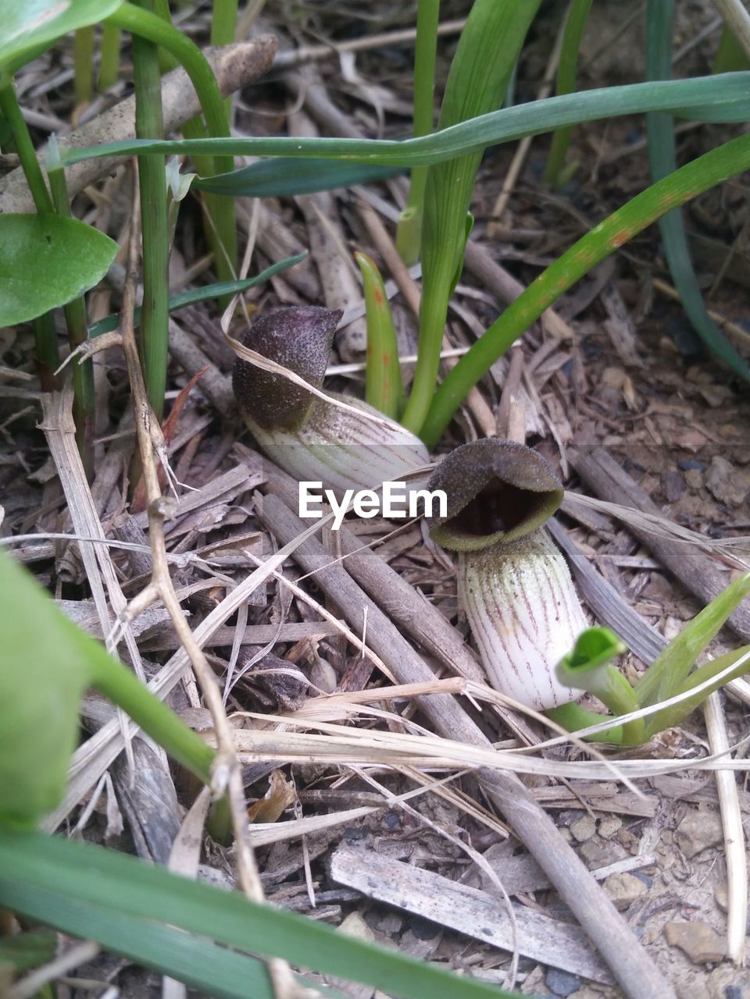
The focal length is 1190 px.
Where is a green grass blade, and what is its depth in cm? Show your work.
Position in the image: (201, 293)
Opposite edges: (89, 332), (305, 256)
Span in the image = sqrt((305 - 89)^2 + (332 - 256)^2) = 229 px
Physical span ≈ 3.7 cm
Distance from the camera = focal length * physical span / span in the image = 1190 * 3.7 / 229 = 19.2 cm
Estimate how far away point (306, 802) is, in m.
0.172
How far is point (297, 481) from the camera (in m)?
0.207
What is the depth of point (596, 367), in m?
0.231
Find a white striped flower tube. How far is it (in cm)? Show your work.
Position in the image: (511, 567)
Opposite edges: (481, 441), (543, 709)
Span in the image = sqrt((543 - 481)^2 + (709 - 441)^2) = 275 px
Physical span ≈ 4.3 cm
Distance from the camera = focal length * physical span / span in the image = 1190 * 4.3 / 275 = 18.6 cm
